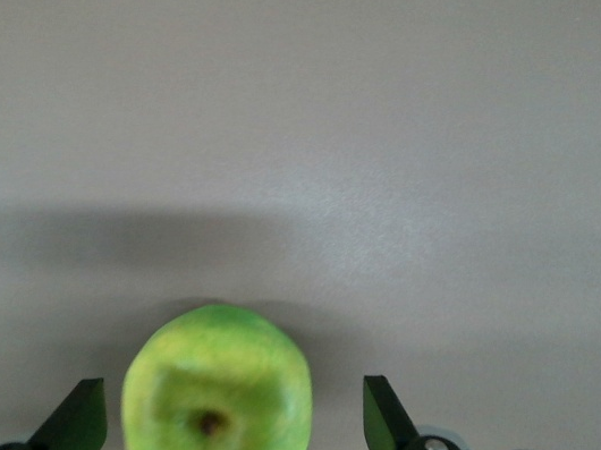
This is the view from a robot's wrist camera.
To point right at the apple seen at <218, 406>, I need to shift 0.6 centimeters to the left and 0.9 centimeters down.
